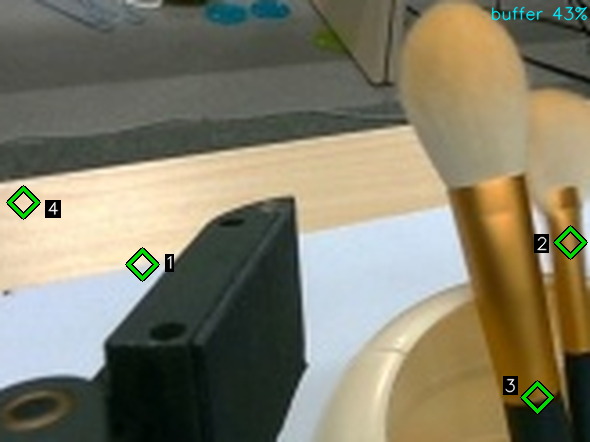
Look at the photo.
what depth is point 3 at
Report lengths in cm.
14.6 centimeters
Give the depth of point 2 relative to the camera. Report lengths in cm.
15.3 centimeters
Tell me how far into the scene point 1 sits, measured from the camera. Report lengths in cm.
34.3 centimeters
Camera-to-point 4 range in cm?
37.6 centimeters
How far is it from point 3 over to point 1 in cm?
22.5 centimeters
